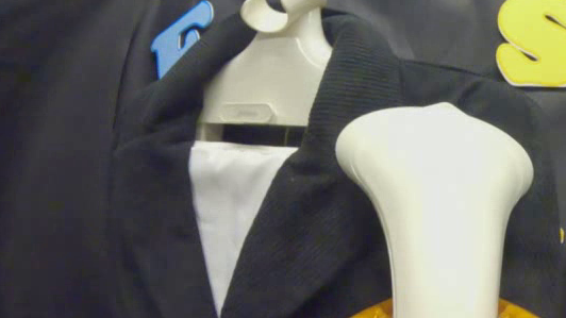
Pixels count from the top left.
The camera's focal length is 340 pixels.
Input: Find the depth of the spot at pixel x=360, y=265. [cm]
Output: The depth is 18.4 centimeters.
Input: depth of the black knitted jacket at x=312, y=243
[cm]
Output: The camera is 18.8 centimeters from the black knitted jacket at x=312, y=243.
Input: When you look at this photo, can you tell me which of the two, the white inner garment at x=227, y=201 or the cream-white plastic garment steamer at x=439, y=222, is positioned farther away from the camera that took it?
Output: I think the white inner garment.
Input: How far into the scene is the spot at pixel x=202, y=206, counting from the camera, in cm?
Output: Somewhere near 26.4 centimeters.
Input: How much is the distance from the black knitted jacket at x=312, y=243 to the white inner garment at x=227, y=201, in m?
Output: Straight line: 0.086 meters.
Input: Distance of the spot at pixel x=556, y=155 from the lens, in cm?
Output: Estimated at 46.5 centimeters.
